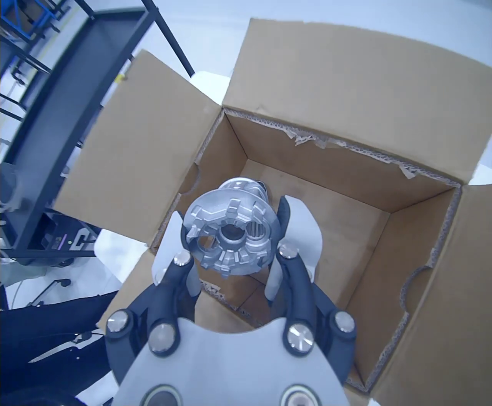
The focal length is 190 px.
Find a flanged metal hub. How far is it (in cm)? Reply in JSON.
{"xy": [214, 220], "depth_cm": 10.4}
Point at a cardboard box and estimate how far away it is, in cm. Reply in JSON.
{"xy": [346, 96], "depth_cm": 20.3}
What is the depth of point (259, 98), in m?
0.244
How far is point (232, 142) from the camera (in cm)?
32.9
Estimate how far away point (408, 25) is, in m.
0.993
